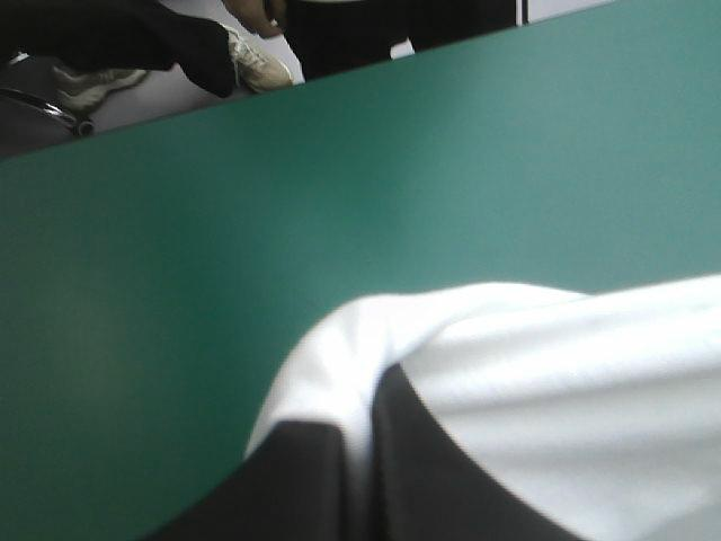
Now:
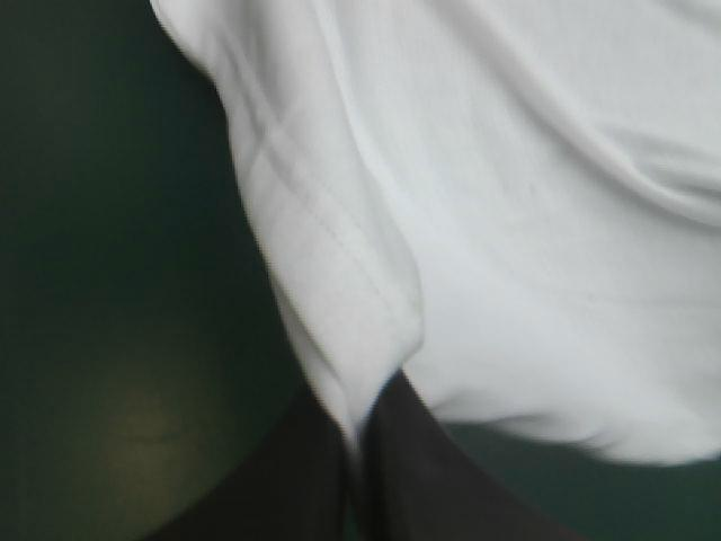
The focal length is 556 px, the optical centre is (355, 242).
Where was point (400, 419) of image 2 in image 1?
on the gripper
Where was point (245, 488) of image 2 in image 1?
on the gripper
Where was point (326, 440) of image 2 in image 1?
on the gripper
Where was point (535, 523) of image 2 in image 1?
on the gripper
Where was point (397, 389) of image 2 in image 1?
on the gripper
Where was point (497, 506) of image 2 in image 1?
on the gripper
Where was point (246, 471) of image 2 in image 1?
on the gripper
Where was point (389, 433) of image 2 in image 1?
on the gripper
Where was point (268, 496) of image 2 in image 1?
on the gripper
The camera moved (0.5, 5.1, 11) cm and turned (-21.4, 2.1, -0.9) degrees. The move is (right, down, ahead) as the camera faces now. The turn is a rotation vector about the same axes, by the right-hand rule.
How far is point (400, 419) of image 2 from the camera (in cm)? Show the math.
Match in image 1: it moves with the camera, so can't triangulate
Estimated depth ≈ 8.7 cm
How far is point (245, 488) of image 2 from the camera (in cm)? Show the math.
Match in image 1: it moves with the camera, so can't triangulate
Estimated depth ≈ 6.9 cm
